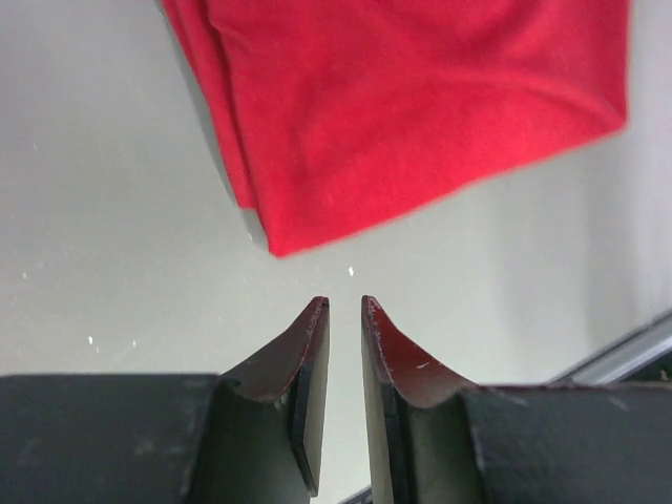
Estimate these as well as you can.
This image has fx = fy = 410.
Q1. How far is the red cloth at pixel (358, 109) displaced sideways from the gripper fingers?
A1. 8 mm right.

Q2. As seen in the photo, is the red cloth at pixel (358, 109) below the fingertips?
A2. No.

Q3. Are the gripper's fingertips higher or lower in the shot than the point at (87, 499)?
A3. Higher.

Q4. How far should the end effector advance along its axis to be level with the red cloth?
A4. 98 mm.

